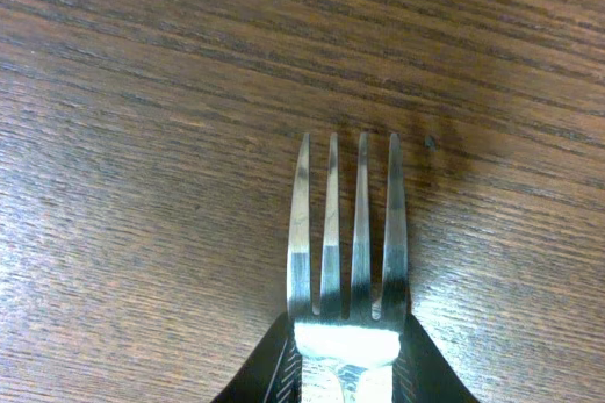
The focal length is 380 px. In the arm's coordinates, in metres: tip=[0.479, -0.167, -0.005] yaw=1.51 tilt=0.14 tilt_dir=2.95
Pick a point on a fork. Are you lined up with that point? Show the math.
Fork: pixel (351, 346)
Where the gripper would land: (343, 330)
Offset right in the picture ~ 0.001 m
Offset up in the picture ~ -0.001 m
Picture right, in the arm's axes = (cos(yaw), sin(yaw)) = (cos(1.51), sin(1.51)) = (0.061, 0.998)
Picture up, in the arm's axes = (-sin(yaw), cos(yaw)) = (-0.998, 0.061)
Move = offset right * picture right + offset up * picture up = 0.001 * (0.061, 0.998) + (-0.001) * (-0.998, 0.061) = (0.001, 0.001) m
Target = tip + move = (0.479, -0.167) + (0.001, 0.001) = (0.480, -0.166) m
Distance to move = sqrt(0.001**2 + 0.001**2) = 0.001 m
Lined up (within 0.02 m)? 0.001 < 0.02, so yes
